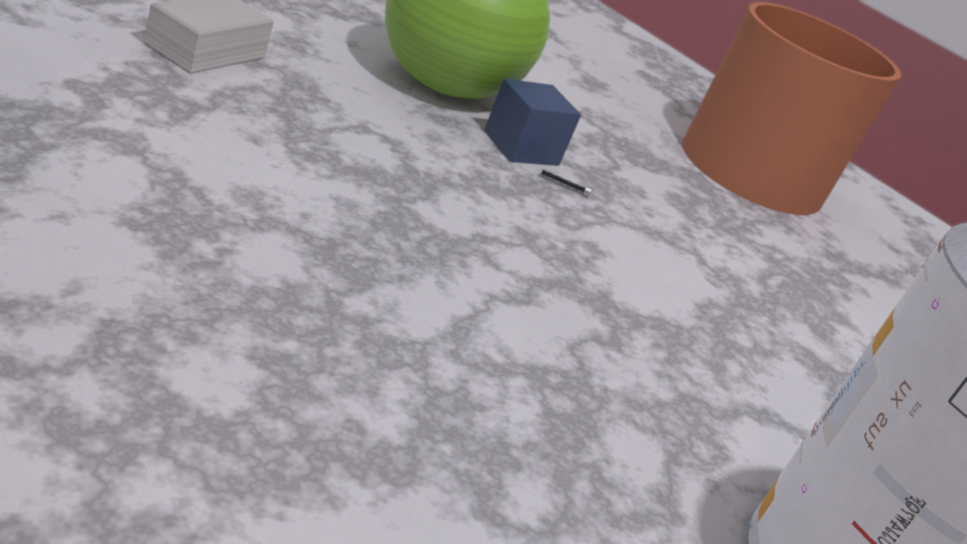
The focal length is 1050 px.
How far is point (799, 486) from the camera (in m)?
0.277
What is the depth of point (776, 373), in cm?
38.8
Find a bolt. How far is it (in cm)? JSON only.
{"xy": [568, 183], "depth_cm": 45.4}
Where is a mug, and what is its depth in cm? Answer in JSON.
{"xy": [788, 109], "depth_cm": 49.0}
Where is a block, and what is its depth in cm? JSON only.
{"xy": [207, 32], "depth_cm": 41.7}
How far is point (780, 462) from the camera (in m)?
0.342
